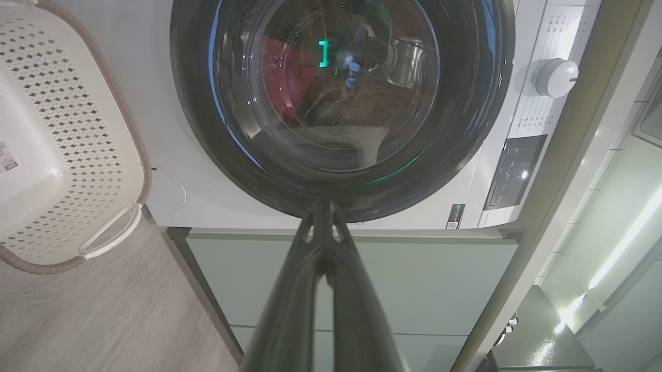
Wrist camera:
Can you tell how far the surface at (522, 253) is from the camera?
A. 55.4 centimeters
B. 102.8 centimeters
A. 55.4 centimeters
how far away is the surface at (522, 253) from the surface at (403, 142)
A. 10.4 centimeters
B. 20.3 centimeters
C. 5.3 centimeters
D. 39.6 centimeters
D. 39.6 centimeters
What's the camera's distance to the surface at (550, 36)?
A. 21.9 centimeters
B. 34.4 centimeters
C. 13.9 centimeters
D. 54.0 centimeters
B. 34.4 centimeters
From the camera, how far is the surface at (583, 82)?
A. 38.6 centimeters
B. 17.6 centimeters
A. 38.6 centimeters
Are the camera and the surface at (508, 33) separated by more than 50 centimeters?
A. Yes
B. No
B. No
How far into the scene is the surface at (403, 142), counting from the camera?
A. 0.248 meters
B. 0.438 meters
B. 0.438 meters
